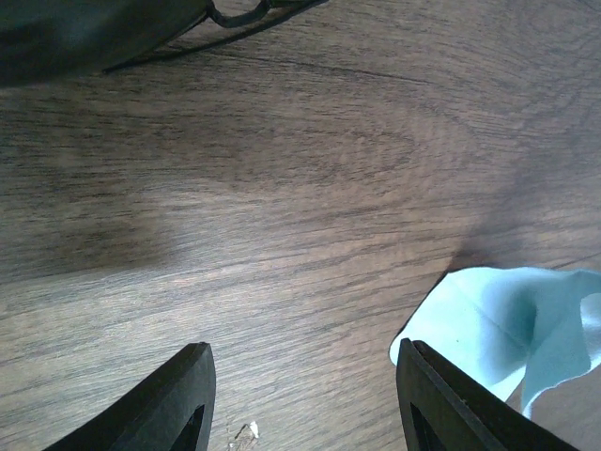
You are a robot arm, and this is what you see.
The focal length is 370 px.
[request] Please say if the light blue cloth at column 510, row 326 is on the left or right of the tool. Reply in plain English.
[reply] My answer: right.
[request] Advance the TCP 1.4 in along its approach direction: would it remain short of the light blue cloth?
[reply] yep
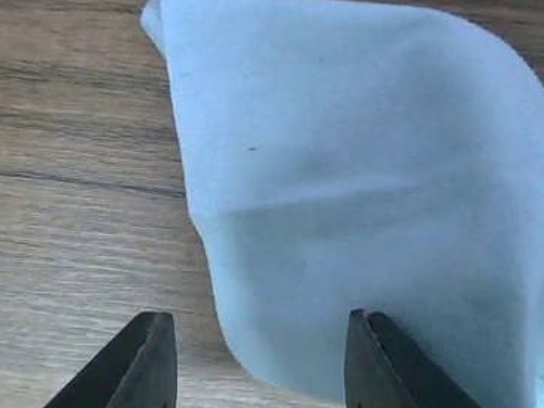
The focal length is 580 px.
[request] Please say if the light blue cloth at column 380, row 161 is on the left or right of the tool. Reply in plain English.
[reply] My answer: right.
